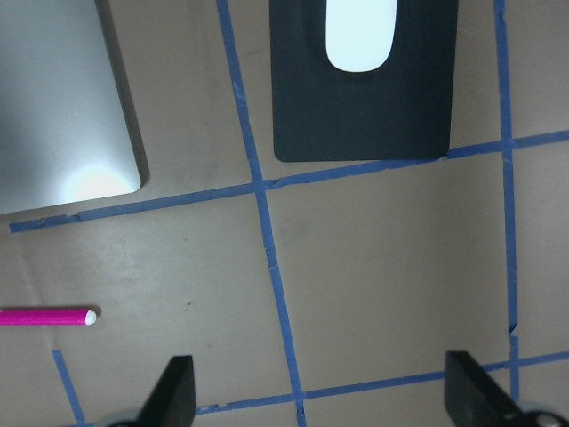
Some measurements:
- How far do I shift left or right to line up with the mouse at (361, 36)?
- 5.1 centimetres right
- Along the approach direction, how far must the gripper still advance to reach the mouse at (361, 36)?
- 21.4 centimetres
- In its own camera frame, must the tool tip rise or drop to point straight at the mouse at (361, 36)?
- up
